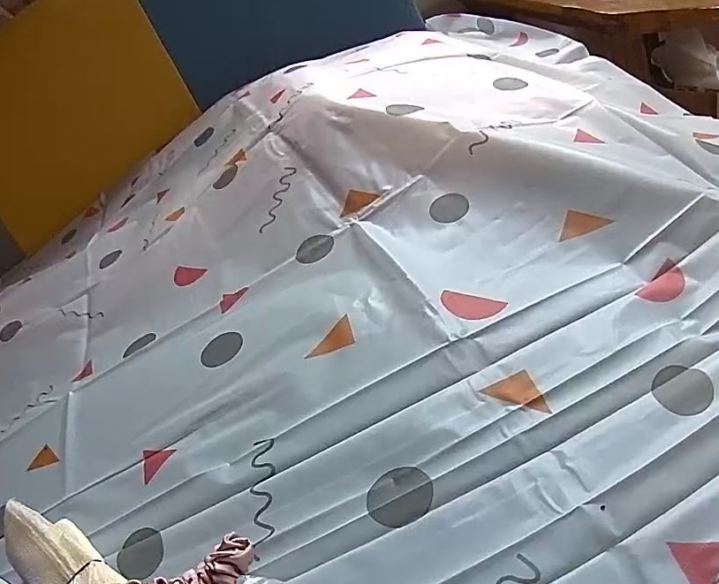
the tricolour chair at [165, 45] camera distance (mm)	742
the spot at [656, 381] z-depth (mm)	226
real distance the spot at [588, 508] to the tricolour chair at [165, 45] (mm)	819
